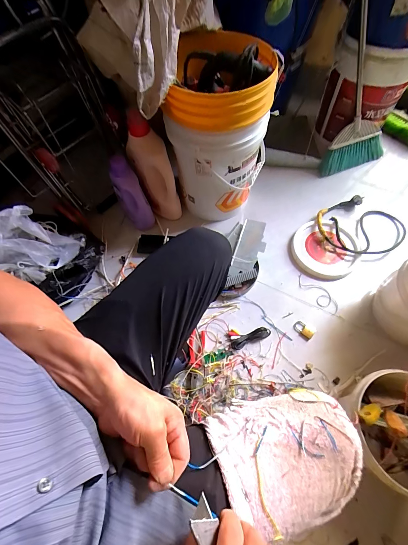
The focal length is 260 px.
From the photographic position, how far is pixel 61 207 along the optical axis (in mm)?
892

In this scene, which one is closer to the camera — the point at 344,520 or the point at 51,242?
the point at 344,520

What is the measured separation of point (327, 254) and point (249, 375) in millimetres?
490

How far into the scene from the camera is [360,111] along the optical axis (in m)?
1.00

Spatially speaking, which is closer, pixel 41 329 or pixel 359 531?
pixel 41 329

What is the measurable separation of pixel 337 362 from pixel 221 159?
2.173 feet

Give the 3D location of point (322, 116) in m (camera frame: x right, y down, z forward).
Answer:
(0.517, -0.681, 1.145)

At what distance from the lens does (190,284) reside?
0.45m

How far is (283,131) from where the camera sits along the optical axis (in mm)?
1268

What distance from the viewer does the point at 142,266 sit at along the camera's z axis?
0.49m

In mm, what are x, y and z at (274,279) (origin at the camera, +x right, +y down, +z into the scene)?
(232, 23, 863)

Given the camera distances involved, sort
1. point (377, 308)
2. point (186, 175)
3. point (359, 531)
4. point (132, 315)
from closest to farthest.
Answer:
point (132, 315) < point (359, 531) < point (377, 308) < point (186, 175)

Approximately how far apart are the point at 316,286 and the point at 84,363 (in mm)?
759

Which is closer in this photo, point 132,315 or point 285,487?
point 285,487

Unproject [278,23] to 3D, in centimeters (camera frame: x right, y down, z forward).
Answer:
(22.4, -75.3, 79.4)

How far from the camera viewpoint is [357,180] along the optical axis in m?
1.62

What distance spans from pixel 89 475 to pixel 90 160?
83.8 centimetres

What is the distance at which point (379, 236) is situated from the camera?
97.7 centimetres

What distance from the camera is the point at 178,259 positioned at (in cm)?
46.4

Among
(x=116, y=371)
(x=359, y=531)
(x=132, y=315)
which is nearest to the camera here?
(x=116, y=371)

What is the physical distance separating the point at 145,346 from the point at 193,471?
18.3 cm

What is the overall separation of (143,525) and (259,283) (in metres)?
0.67

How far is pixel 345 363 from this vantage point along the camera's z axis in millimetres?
742
